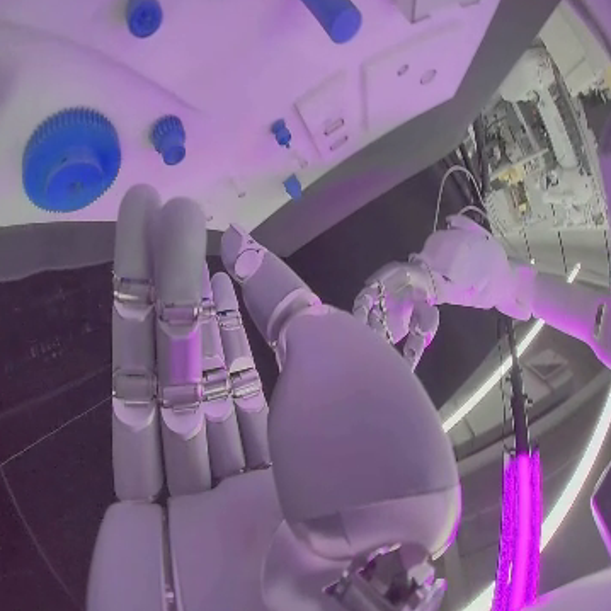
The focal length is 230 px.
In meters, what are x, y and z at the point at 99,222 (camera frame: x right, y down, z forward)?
(-0.170, -0.061, 0.140)

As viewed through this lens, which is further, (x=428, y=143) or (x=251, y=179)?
(x=428, y=143)

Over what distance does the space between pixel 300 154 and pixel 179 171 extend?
0.144 m

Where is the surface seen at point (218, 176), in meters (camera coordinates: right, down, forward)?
(-0.083, -0.104, 0.204)

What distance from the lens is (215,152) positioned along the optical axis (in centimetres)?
17.2

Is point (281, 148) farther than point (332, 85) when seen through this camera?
Yes

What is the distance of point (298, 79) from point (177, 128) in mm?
95

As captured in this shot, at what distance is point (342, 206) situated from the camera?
1.948 ft

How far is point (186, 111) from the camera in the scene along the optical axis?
0.390 ft

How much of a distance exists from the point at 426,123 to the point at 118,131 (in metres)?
0.421

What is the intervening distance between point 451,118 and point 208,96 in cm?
44.6

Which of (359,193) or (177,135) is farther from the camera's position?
(359,193)

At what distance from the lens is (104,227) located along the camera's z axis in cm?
14.9

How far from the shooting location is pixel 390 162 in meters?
0.442

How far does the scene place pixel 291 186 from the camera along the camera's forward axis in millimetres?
291

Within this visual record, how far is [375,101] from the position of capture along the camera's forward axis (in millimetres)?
206

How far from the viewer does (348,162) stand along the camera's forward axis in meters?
0.346

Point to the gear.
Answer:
(68, 159)
